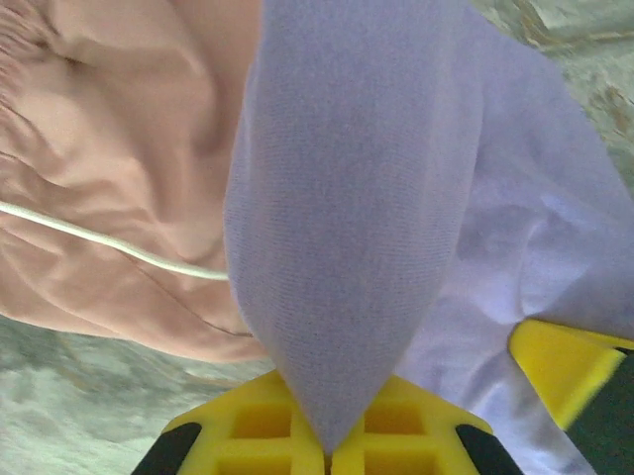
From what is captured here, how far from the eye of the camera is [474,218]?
161 millimetres

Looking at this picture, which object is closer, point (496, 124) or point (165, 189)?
point (496, 124)

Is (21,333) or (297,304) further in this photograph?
(21,333)

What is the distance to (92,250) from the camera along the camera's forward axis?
0.211 metres

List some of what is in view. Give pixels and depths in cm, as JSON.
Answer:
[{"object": "salmon-pink shorts", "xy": [120, 178], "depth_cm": 19.4}, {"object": "white drawstring", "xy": [100, 239], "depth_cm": 20.4}, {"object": "shirt", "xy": [347, 198], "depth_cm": 7.0}]

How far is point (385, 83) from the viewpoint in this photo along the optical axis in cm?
7.3

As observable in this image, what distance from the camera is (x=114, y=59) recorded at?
0.623 feet

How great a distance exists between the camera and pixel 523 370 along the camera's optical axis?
156 millimetres

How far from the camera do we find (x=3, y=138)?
0.623 feet

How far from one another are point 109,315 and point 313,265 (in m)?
0.190

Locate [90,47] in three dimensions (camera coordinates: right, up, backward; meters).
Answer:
(-0.112, 0.092, -0.185)

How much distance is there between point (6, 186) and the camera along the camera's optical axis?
0.194 metres

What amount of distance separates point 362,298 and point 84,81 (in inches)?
7.62

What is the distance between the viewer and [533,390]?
164 mm

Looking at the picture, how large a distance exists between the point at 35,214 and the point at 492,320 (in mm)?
227

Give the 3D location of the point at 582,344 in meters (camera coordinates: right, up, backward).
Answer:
(0.094, -0.039, -0.139)

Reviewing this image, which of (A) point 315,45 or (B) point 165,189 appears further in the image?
(B) point 165,189

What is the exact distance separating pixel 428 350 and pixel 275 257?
0.380 feet
